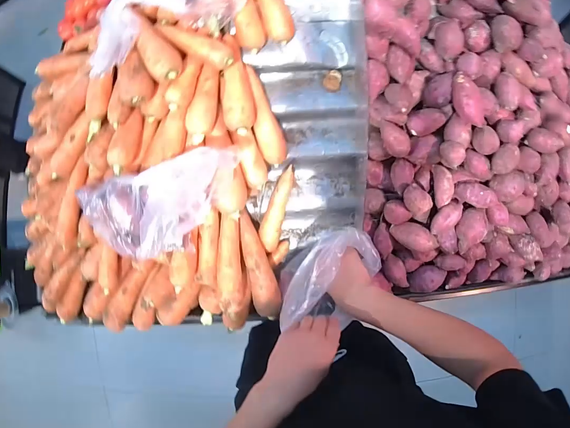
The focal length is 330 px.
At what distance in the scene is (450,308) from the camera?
2.005 m

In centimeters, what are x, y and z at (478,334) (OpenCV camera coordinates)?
(29.4, 16.9, 40.4)

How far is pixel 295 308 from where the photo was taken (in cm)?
47.8

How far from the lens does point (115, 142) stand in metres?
0.463

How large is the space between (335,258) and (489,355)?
0.284 meters

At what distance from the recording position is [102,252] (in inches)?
21.57

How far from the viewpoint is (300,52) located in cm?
50.1

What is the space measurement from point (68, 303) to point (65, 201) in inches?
9.33

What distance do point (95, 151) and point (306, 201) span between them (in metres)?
0.387

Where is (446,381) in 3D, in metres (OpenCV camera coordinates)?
(0.261, 0.257, 0.425)

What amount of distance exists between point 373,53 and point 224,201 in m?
0.339

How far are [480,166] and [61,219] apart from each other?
29.26 inches

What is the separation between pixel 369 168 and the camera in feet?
1.748

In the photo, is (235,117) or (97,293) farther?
(97,293)

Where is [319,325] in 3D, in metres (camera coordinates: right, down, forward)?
(0.052, 0.165, 0.467)

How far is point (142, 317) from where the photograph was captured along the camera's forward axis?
22.37 inches

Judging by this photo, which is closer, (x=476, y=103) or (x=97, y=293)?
(x=476, y=103)

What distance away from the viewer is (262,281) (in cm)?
56.5

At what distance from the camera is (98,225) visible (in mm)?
443

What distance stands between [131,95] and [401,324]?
53.2 centimetres
